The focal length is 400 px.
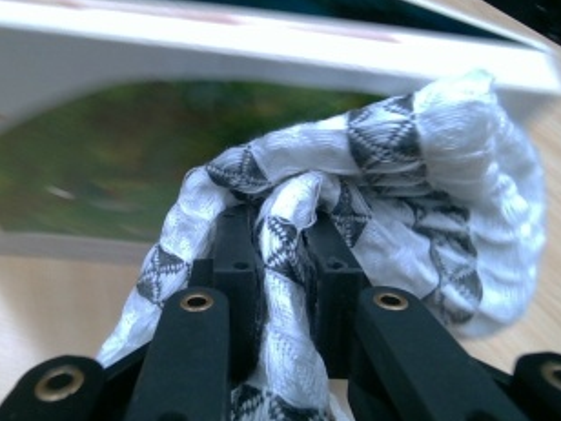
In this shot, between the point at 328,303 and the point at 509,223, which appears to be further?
the point at 509,223

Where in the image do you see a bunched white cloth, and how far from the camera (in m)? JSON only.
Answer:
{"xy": [397, 190], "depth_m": 0.100}

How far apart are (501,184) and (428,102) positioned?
2.9 centimetres

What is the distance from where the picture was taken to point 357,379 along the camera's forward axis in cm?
7.2

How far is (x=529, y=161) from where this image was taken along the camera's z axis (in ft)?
0.317

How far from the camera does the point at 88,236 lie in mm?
160

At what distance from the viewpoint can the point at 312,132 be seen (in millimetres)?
89

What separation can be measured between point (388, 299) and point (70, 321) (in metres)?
0.142

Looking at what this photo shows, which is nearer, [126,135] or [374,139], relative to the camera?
[374,139]

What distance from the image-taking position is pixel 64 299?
164 millimetres

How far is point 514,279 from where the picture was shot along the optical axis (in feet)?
0.330

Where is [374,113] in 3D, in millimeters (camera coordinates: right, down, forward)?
(20, -21, 88)

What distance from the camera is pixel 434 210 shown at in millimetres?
102

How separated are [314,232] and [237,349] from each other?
0.101ft

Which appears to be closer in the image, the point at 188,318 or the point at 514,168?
the point at 188,318

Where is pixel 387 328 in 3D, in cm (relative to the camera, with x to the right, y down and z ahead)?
(1.6, 1.8, 6.3)

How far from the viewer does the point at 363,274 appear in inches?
3.01

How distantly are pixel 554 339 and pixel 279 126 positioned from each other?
0.185 metres
